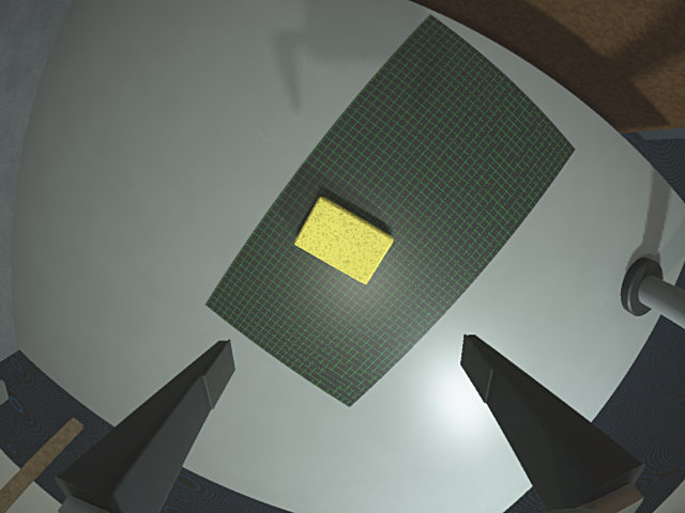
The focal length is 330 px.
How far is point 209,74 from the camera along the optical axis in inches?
13.10

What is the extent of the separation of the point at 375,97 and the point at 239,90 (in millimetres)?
158

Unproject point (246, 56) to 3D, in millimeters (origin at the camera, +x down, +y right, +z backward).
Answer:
(-236, -113, -326)

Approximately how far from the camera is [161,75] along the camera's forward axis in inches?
13.15

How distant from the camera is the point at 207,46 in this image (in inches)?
12.75

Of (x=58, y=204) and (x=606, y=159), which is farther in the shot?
(x=58, y=204)

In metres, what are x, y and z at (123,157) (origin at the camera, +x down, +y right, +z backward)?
(-0.134, -0.296, -0.362)

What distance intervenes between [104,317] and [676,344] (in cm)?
250.2

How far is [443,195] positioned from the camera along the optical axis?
353mm

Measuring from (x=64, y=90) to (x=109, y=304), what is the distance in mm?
354

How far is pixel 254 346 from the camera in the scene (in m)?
0.413

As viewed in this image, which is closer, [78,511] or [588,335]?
[78,511]

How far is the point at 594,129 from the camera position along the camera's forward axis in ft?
1.040

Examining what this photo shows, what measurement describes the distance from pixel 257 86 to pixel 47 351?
651 millimetres

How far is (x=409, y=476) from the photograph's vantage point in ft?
1.511

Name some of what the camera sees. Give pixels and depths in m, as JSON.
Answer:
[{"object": "sponge", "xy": [344, 239], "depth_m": 0.345}]

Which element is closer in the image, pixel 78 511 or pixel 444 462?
pixel 78 511

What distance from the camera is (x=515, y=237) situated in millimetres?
359
